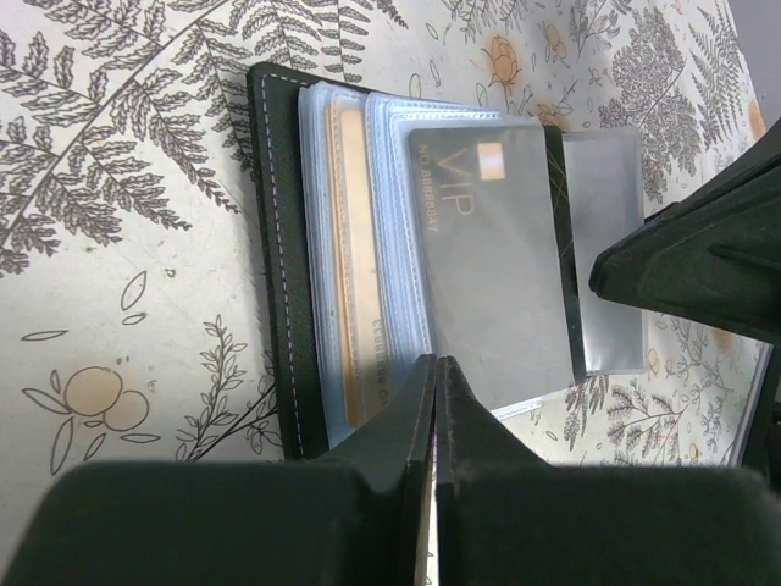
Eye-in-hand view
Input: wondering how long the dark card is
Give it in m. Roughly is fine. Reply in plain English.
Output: About 0.08 meters, I think.
